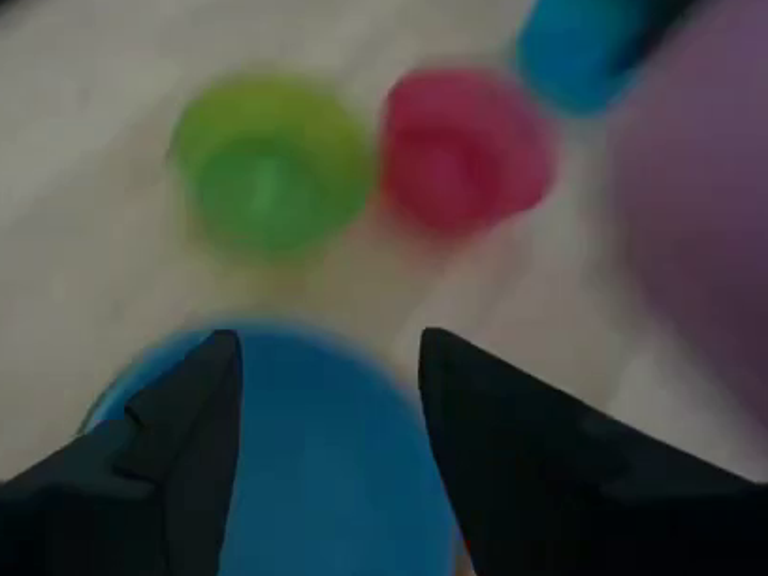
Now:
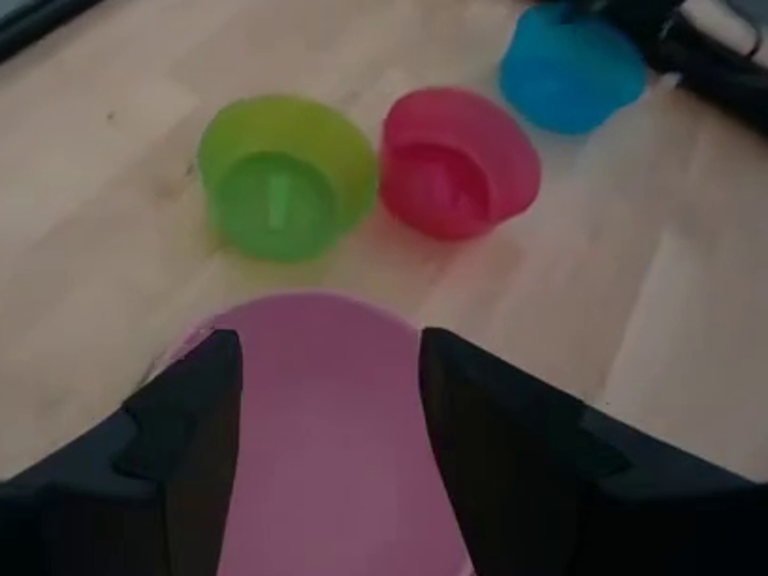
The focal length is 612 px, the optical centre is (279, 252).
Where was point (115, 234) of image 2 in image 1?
[82, 227]
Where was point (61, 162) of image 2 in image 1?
[24, 145]
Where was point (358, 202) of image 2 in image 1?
[353, 193]
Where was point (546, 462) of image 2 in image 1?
on the gripper
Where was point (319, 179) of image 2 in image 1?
[310, 166]
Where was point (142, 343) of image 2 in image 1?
[108, 352]
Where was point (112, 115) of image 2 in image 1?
[82, 91]
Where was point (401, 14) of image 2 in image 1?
out of view
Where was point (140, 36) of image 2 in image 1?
[116, 0]
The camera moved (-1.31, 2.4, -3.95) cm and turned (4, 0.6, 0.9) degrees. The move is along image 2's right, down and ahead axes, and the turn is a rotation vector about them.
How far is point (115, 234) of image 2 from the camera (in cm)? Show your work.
Same point in image 1: (82, 227)
Lens distortion: small
Corrected for the turn = (82, 227) rotated by (-4, -0.6, -0.9) degrees = (75, 273)
Parallax in x = 75 - 115 = -40 px
Pixels from centre = 75 - 279 = -204 px
Depth = (focal length × move right - pixels from centre × move ahead) / parallax = (612 × (-1.31) - (-204) × (-3.95)) / (-40) = (-801.72 - 805.8) / (-40) = -1607.52 / (-40) = 40.2 cm
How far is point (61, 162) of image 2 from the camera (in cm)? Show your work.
Same point in image 1: (24, 145)
Lens distortion: small
Corrected for the turn = (24, 145) rotated by (-4, -0.6, -0.9) degrees = (18, 192)
Parallax in x = 18 - 61 = -43 px
Pixels from centre = 18 - 279 = -261 px
Depth = (focal length × move right - pixels from centre × move ahead) / parallax = (612 × (-1.31) - (-261) × (-3.95)) / (-43) = (-801.72 - 1030.95) / (-43) = -1832.67 / (-43) = 42.6 cm
